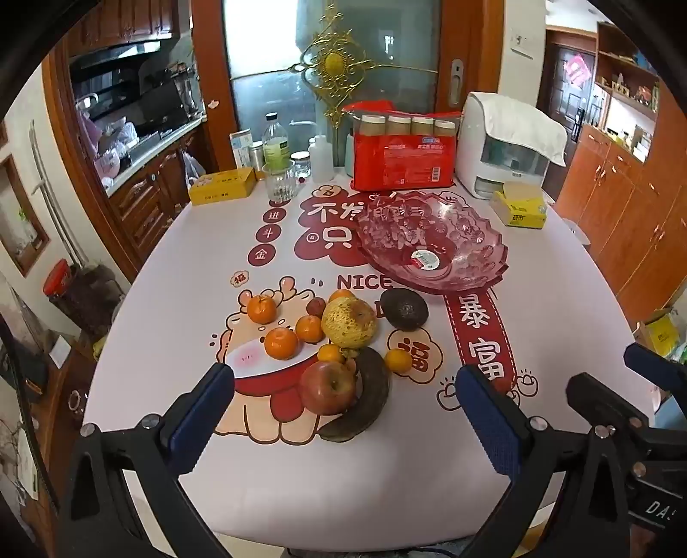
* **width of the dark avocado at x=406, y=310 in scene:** 6.0 cm.
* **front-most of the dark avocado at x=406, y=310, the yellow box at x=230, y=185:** The dark avocado.
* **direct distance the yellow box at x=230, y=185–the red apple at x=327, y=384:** 58.5 cm.
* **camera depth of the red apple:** 27.7 cm.
